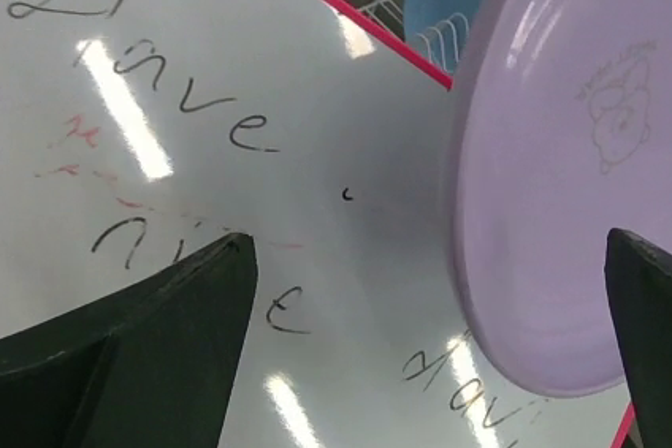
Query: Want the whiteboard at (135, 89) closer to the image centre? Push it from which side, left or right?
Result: left
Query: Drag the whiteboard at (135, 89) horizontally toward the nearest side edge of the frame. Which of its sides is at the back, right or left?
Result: right
